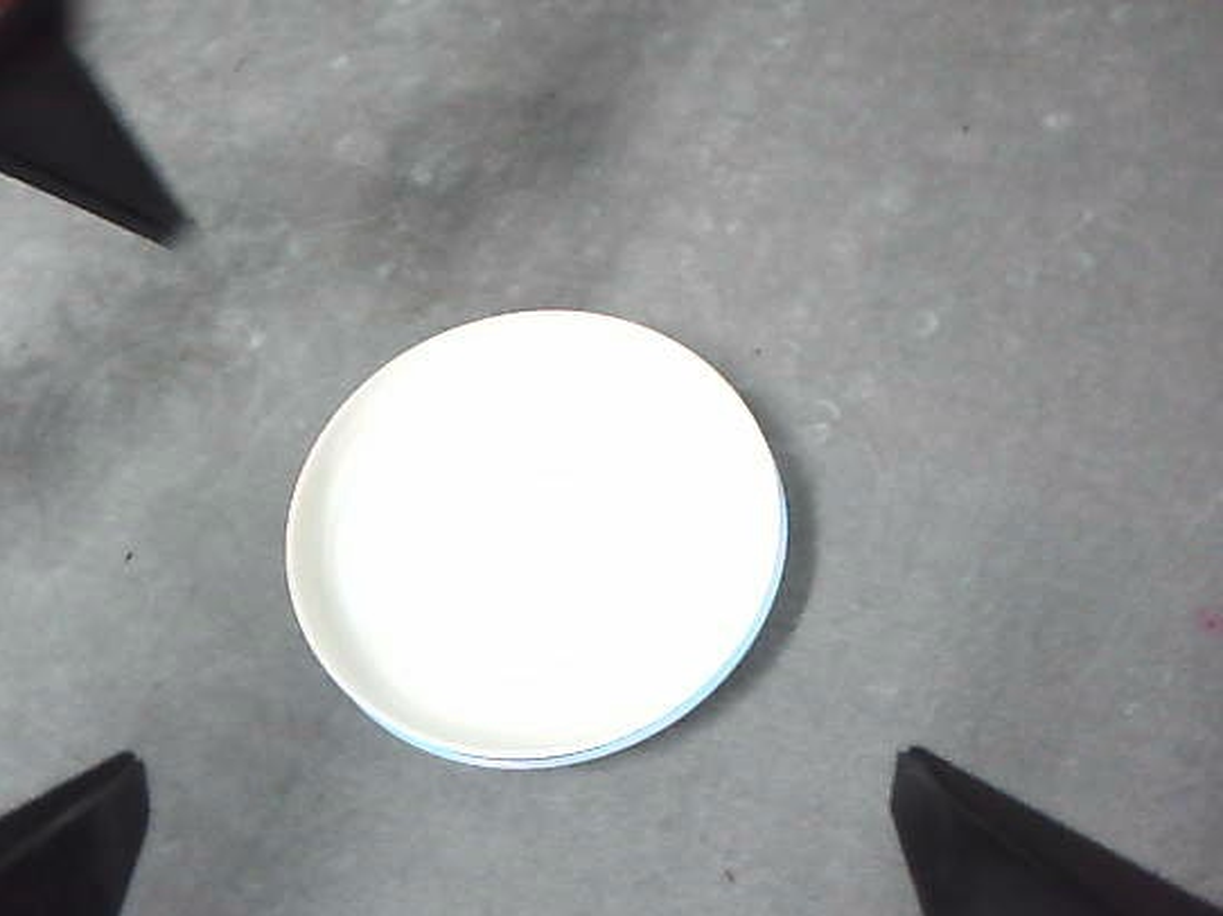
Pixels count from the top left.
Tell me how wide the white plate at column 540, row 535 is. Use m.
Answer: About 0.202m
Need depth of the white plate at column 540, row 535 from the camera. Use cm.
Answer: About 44.0cm
